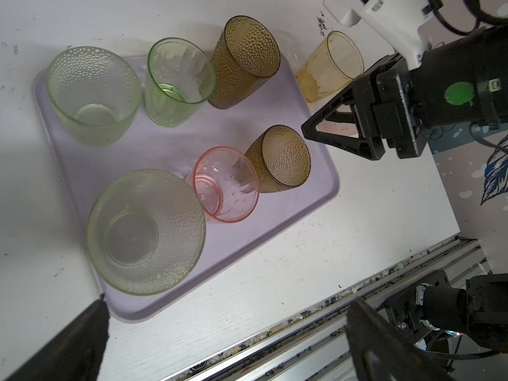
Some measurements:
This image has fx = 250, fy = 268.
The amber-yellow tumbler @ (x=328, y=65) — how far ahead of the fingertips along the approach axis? 34.0 cm
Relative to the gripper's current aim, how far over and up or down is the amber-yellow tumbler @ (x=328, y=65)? right by 16.1 cm and up by 5.3 cm
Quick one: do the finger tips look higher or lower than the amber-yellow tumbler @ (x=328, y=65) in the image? lower
